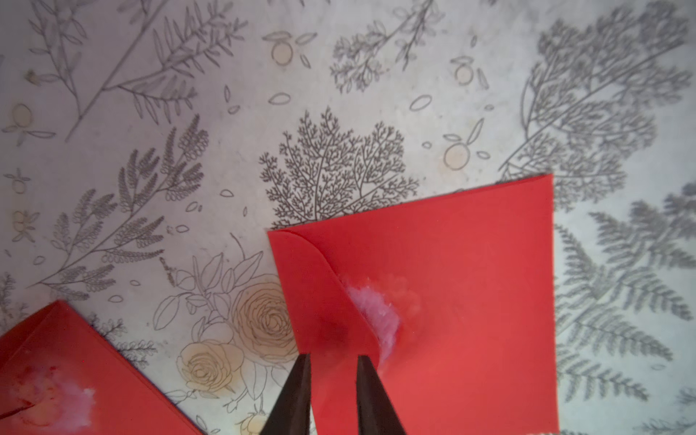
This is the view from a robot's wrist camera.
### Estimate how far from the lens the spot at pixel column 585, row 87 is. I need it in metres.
Maybe 0.082 m.

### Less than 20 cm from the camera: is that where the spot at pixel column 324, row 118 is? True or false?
true

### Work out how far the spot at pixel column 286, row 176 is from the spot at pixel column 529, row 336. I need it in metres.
approx 0.118 m

